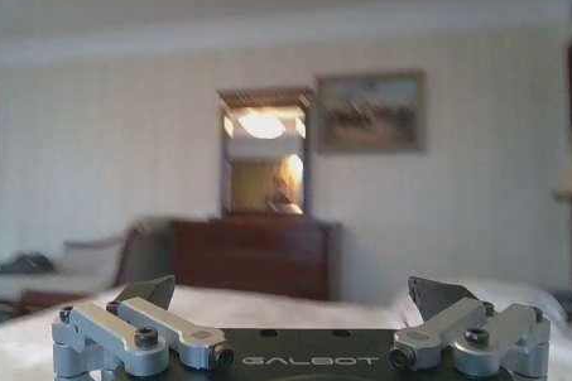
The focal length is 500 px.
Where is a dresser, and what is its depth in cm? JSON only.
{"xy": [279, 256], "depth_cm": 315.1}
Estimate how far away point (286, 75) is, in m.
3.689
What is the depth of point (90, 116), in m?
4.107
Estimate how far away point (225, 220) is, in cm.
328.7
